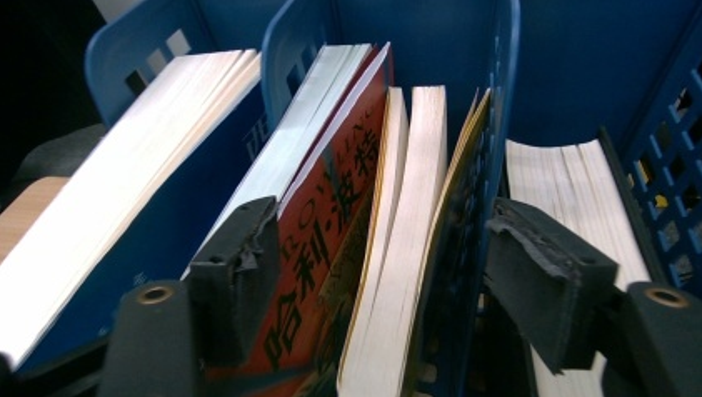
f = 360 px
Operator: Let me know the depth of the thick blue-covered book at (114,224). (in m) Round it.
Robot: 0.12 m
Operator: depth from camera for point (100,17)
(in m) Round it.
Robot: 1.24 m
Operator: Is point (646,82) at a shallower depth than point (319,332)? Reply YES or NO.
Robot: NO
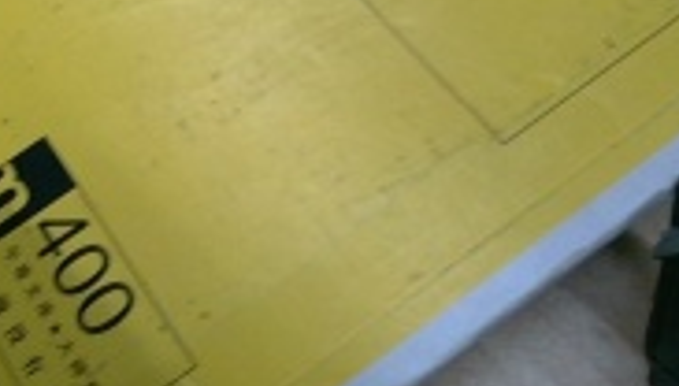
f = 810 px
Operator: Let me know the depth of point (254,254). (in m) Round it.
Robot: 0.10 m
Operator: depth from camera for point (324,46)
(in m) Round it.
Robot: 0.11 m
